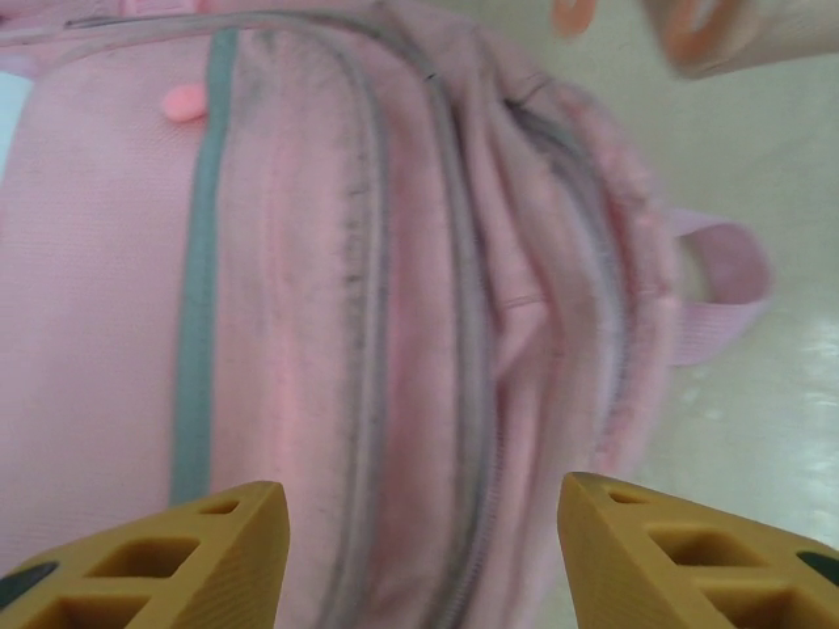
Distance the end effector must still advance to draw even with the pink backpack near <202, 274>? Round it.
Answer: 3 in
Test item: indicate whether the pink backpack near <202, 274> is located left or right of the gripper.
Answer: left
